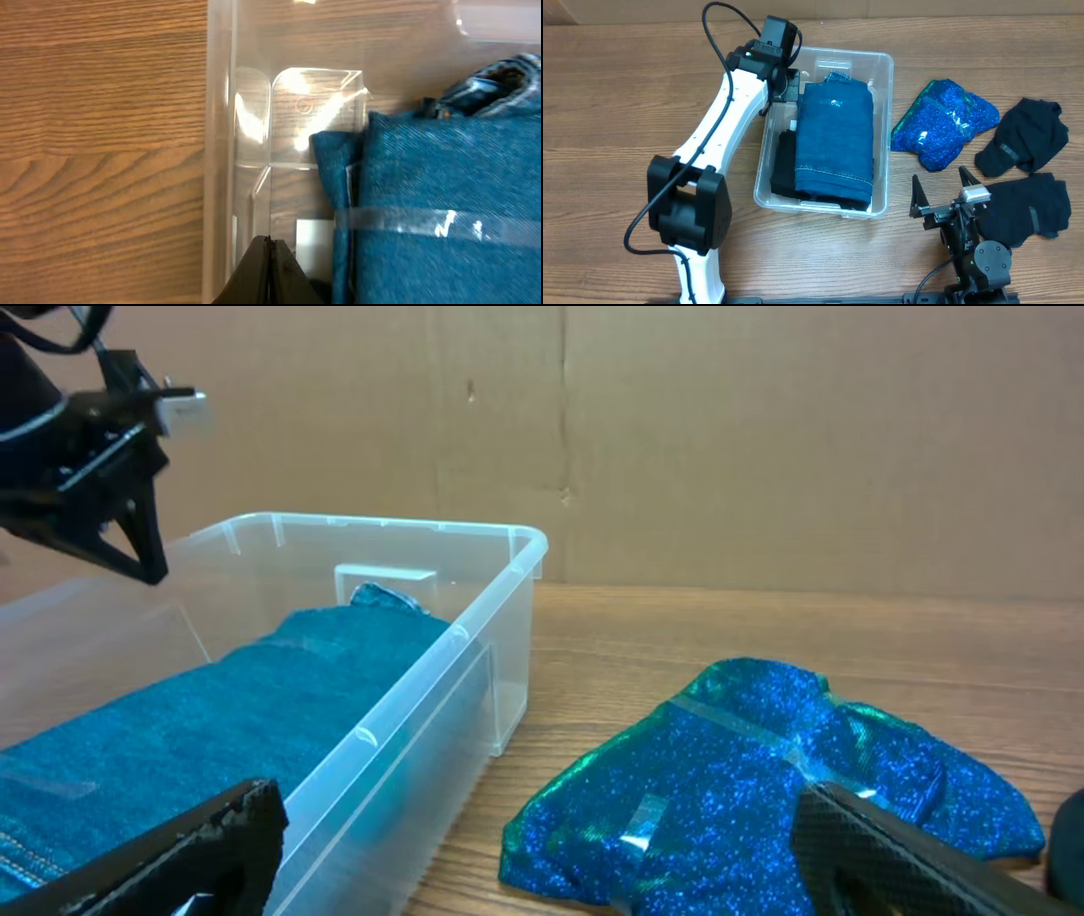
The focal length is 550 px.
whats the distance gripper tips -> the container located at <424, 696>
In m, please.
Answer: 0.146
how far to the blue sparkly garment located at <762, 781> from the fingertips
In m, please.
Answer: 0.230
